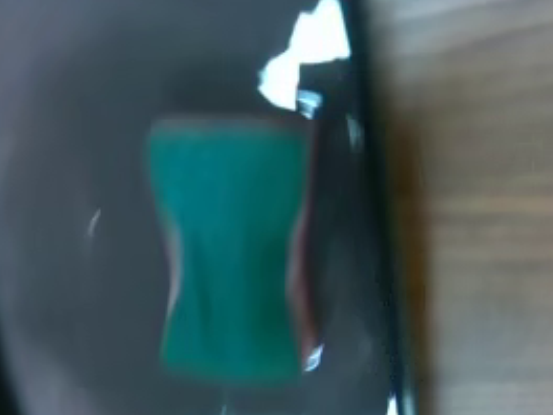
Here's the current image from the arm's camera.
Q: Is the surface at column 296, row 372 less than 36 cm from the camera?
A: yes
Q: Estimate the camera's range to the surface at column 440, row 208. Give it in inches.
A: 9.8 in
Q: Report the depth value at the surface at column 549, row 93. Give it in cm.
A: 23.3 cm
